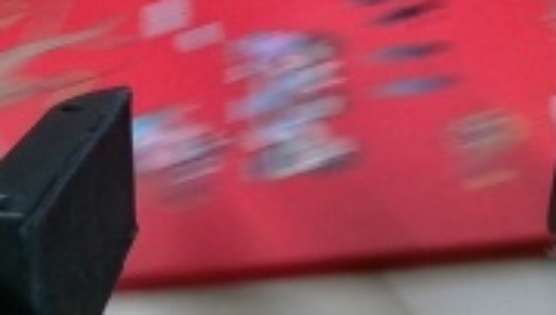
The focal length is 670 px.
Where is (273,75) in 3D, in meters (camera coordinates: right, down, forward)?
(-0.001, -0.018, 0.148)

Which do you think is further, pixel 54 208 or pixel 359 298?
pixel 359 298

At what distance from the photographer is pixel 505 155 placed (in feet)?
0.46

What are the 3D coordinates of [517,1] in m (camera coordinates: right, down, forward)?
(0.057, -0.037, 0.158)

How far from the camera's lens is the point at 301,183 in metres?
0.14

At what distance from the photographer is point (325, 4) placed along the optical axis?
0.512ft

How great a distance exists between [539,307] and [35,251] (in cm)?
10.4

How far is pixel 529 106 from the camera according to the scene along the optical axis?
0.15 metres

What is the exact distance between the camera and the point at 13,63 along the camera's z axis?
149 millimetres

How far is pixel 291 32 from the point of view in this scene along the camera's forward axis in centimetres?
15.3

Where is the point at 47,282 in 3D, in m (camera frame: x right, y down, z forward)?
(-0.022, 0.012, 0.067)

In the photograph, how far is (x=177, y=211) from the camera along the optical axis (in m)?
0.14

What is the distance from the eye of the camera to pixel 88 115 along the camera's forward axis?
0.08 meters

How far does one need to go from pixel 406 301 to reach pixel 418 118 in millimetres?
38

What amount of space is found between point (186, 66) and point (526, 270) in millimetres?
83

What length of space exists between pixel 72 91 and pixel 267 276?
0.06 metres

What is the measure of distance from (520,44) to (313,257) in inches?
2.73

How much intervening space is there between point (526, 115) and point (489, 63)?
0.01 meters

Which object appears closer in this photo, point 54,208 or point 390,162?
point 54,208

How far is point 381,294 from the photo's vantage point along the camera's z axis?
0.14 m
